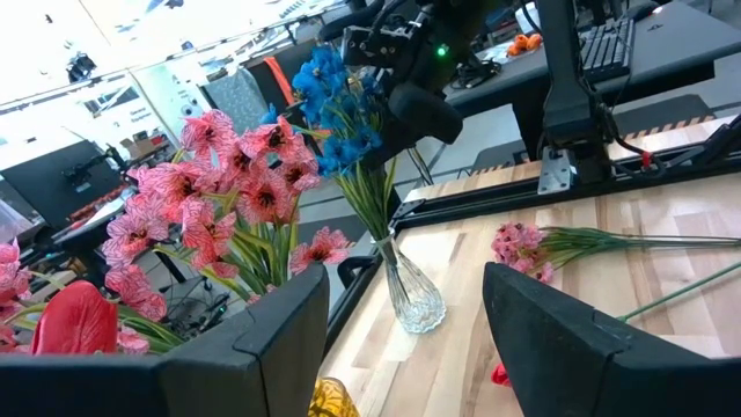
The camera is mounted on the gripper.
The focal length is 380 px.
**Suppose a toy car drives from the red flower seen at x=78, y=322 straight to the photo's left side. Does it have to cross the middle of the photo?**
no

**If a laser pointer's dot moved from the red flower seen at x=78, y=322 to the pink flower seen at x=328, y=249 on a screen displaying this picture, would it travel right or left?**
right

